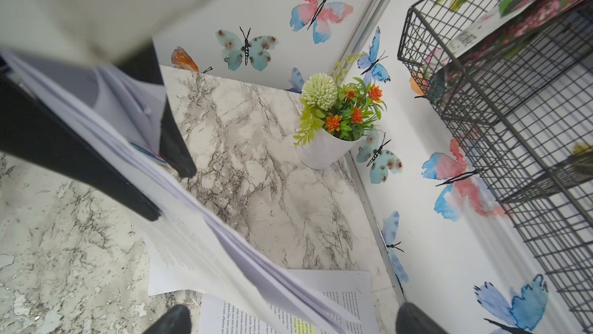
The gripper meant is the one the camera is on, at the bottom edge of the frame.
Estimate the sideways and vertical offset of the potted plant @ (341, 112) from the gripper's line of sight.
(1) 95 mm to the right and 31 mm down
(2) 95 mm to the left and 31 mm down
(3) 95 mm to the right and 31 mm up
(4) 95 mm to the left and 31 mm up
3
What's the distance to the potted plant @ (341, 112) from the camera position?
(1) 253 mm
(2) 398 mm
2
